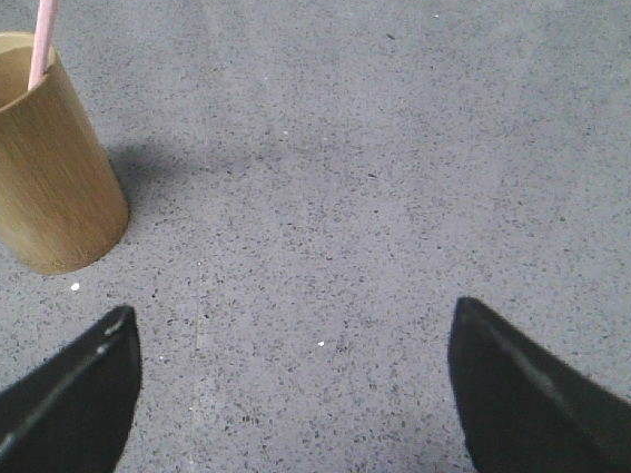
What is the depth value of the bamboo holder near (21, 150)?

Roughly 28.0 centimetres from the viewpoint.

How far should you strafe to line up with the bamboo holder near (21, 150)?

Close to 14.2 centimetres left.

